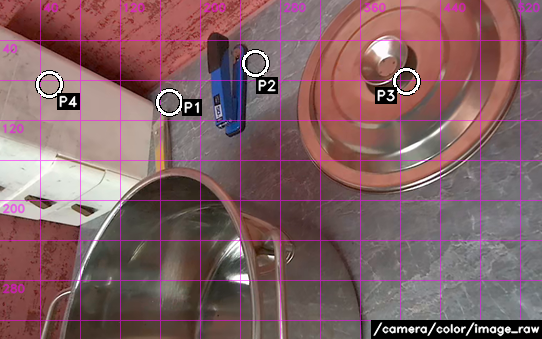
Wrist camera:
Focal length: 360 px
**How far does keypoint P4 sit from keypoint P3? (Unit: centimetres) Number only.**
55.8

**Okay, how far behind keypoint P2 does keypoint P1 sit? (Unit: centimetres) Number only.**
14.9

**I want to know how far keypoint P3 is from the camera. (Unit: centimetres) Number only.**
37.0

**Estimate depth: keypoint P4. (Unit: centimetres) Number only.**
61.3

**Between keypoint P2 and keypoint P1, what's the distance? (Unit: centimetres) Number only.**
23.3

